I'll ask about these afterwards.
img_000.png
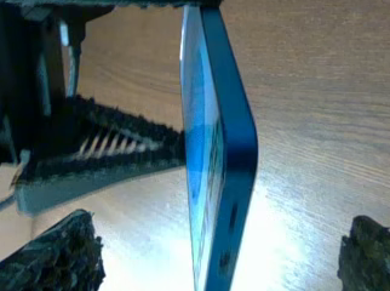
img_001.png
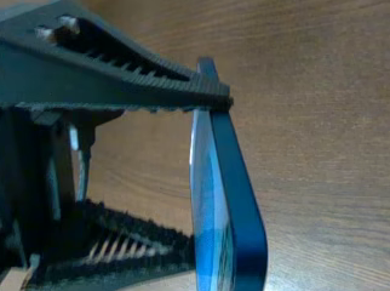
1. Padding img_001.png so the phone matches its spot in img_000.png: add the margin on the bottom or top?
Bottom.
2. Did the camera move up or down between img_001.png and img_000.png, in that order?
Down.
